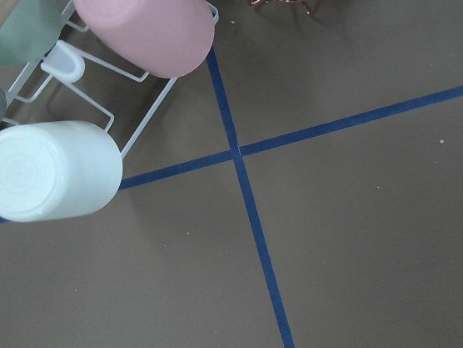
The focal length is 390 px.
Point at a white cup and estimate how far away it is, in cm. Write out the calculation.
Pixel: (57, 168)
Edge pixels: (44, 122), (53, 219)
Size in the image = sqrt((53 - 44)^2 + (219 - 122)^2) = 97 px
True size: about 6.0 cm
Depth = focal length * true size / size in the image = 390 * 6.0 / 97 = 24.1 cm
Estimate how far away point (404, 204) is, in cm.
37.8
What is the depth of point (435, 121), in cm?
37.8
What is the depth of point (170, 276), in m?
0.385
